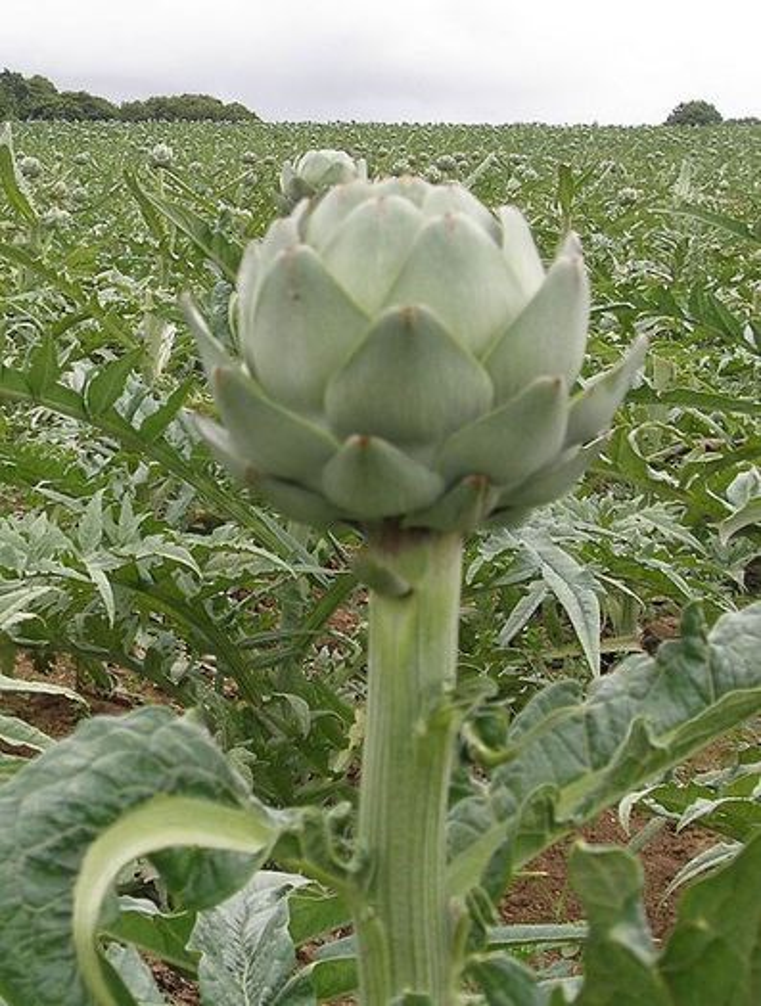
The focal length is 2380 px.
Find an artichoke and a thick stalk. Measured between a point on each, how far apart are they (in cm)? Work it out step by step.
Artichoke: pixel (409, 363), depth ≈ 61.7 cm
Thick stalk: pixel (409, 771), depth ≈ 65.4 cm
Difference across the image ≈ 11.0 cm
Depth difference = 65.4 - 61.7 = 3.7 cm
Distance = √(difference across the image² + depth difference²) = √(11.0² + 3.7²) = 11.6 cm
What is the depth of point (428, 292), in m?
0.62
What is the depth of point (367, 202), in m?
0.63
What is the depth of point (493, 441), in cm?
62.6
